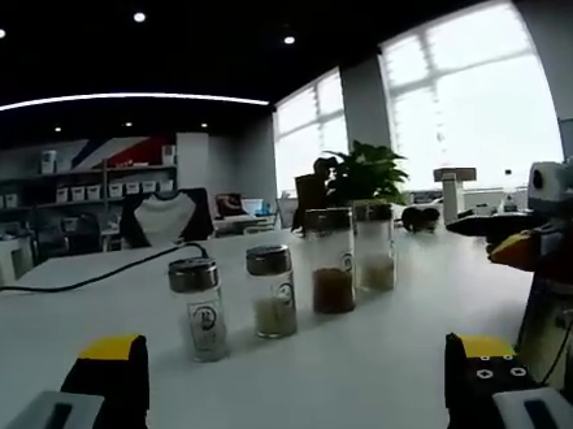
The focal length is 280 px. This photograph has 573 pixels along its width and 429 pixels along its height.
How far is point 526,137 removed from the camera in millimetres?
1471

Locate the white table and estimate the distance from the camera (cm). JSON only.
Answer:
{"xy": [303, 427], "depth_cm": 12.4}

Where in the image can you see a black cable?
(95,280)

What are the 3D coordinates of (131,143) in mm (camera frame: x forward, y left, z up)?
(4618, 3039, 1387)

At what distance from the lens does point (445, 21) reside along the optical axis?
6.075ft

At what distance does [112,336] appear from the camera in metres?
0.241

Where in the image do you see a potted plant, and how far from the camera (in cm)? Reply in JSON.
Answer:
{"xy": [357, 173], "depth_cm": 100.3}

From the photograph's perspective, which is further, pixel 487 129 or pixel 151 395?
pixel 487 129

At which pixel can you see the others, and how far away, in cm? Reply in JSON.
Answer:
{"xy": [330, 261], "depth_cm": 29.8}

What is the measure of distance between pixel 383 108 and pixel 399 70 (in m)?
0.472

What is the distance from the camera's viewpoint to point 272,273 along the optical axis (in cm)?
24.7

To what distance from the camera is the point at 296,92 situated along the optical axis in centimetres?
387.6

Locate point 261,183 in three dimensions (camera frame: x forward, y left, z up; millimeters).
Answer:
(4891, 446, 550)

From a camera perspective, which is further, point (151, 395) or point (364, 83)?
point (364, 83)

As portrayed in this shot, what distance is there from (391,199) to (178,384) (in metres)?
0.996

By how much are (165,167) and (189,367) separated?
5.184 m

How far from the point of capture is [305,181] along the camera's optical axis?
1.147 metres

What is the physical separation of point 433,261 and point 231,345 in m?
0.410

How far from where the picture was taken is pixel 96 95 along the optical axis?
274.3 centimetres

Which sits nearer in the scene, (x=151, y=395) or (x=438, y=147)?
(x=151, y=395)

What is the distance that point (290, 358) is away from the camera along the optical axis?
8.21 inches
